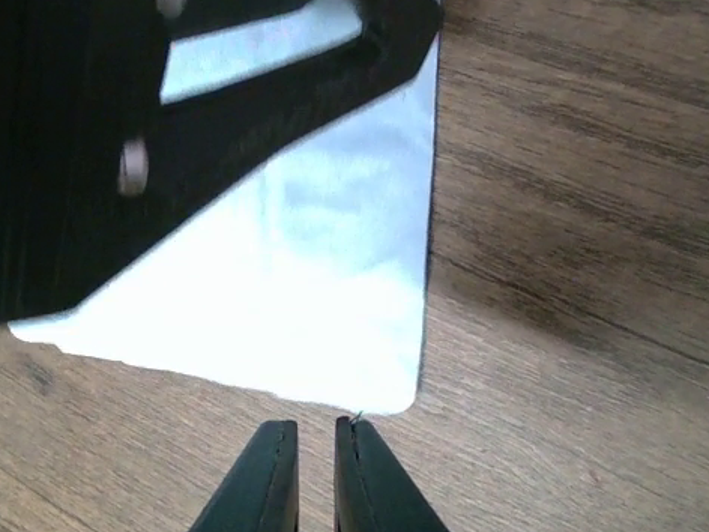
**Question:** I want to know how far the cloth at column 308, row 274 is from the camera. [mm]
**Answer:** 144 mm

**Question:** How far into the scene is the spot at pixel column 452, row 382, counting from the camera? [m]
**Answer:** 0.139 m

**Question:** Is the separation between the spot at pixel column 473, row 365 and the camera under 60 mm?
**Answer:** No

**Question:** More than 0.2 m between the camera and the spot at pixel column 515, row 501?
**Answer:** No

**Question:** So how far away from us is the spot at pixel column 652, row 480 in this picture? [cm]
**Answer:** 13.0 cm

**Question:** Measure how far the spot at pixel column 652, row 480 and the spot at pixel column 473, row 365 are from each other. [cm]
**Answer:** 4.3 cm

